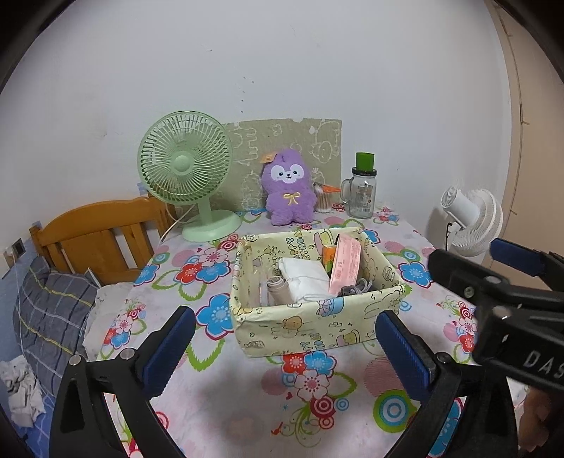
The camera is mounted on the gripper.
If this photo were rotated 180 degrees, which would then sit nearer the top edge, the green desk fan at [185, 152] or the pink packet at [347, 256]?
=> the pink packet
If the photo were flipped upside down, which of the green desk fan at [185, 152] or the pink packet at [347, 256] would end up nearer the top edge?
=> the pink packet
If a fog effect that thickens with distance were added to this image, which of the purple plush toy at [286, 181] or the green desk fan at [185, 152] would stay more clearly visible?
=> the green desk fan
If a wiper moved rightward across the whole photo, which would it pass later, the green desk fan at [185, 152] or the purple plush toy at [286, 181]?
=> the purple plush toy
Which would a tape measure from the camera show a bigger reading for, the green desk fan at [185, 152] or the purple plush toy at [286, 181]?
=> the purple plush toy
